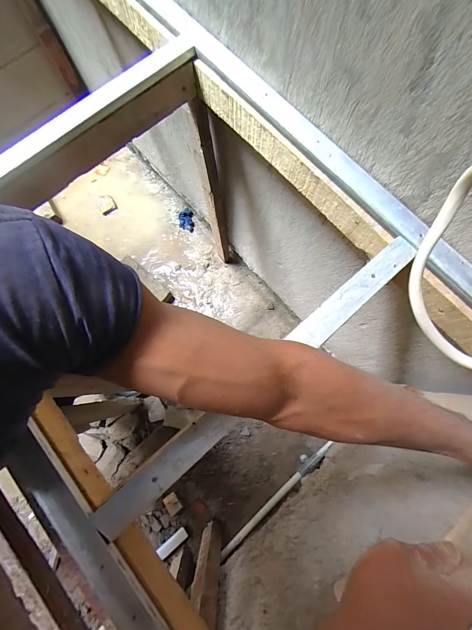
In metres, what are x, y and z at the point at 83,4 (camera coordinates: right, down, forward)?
(-0.411, -0.838, 0.766)

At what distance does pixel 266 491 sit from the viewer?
109.8cm

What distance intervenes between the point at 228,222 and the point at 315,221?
0.511 m

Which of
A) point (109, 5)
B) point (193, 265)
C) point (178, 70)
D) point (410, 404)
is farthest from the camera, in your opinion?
point (193, 265)

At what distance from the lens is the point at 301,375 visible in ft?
0.881

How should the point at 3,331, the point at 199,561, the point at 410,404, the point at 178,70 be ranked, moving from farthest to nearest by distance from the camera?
the point at 199,561, the point at 178,70, the point at 410,404, the point at 3,331

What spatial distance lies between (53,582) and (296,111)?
0.971 meters

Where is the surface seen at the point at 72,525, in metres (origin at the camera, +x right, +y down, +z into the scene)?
(-0.181, 0.233, 0.315)

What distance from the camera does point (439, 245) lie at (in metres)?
0.381

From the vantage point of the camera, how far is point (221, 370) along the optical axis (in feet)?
0.754

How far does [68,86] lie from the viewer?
1298 mm

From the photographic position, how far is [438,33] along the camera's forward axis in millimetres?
255

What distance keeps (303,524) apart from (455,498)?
0.397 m

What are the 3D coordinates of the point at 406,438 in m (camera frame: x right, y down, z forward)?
(0.178, 0.129, 0.297)

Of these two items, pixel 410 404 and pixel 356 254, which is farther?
pixel 356 254

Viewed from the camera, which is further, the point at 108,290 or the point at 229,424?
the point at 229,424

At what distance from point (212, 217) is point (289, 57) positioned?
64.8cm

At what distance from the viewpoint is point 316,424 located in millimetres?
284

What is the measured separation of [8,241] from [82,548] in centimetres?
33.6

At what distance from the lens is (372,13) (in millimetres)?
282

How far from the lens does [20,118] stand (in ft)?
3.975

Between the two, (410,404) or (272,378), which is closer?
(272,378)

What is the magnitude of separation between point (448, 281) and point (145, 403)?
45.32 inches
